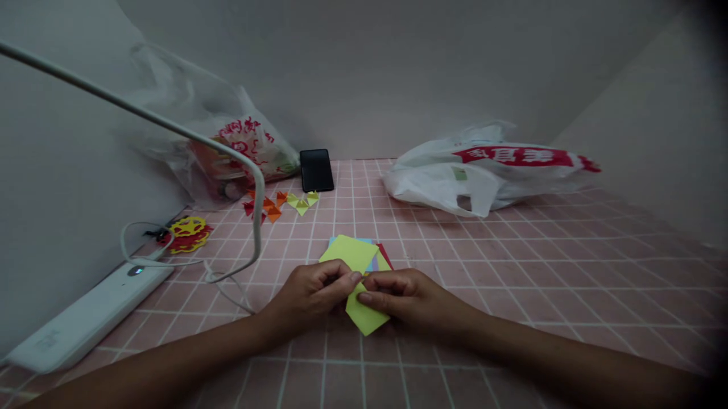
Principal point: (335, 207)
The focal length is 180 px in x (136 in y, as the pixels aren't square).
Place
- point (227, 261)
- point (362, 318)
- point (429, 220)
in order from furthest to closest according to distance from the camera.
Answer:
1. point (429, 220)
2. point (227, 261)
3. point (362, 318)

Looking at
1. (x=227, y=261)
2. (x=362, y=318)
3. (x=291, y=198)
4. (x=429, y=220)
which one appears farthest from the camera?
(x=291, y=198)

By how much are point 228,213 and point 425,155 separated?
46.9cm

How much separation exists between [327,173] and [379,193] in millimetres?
146

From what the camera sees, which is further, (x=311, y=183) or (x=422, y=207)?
(x=311, y=183)

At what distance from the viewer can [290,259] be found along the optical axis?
29.3cm

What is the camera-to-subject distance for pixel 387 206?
38.2cm

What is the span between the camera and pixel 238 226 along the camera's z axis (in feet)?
1.178

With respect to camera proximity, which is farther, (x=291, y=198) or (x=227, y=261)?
(x=291, y=198)

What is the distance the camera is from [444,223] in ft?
1.100

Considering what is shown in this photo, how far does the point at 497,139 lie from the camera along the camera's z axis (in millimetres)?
441

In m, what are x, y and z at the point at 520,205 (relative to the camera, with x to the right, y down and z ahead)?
(0.378, -0.006, 0.362)

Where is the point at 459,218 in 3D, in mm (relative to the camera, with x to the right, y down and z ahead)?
(237, 25, 343)

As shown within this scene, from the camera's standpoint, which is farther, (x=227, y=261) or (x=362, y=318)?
(x=227, y=261)

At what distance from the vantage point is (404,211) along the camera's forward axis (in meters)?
0.366

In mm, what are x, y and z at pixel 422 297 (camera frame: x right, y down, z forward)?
(85, 117, 174)

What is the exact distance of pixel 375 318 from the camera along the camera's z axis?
0.189 metres

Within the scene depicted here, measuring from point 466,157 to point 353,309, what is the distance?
398mm

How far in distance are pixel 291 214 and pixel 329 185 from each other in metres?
0.132

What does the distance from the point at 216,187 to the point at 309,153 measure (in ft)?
0.820

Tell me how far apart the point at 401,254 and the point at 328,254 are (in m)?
0.118

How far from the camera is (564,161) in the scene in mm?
260

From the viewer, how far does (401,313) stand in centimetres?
17.0
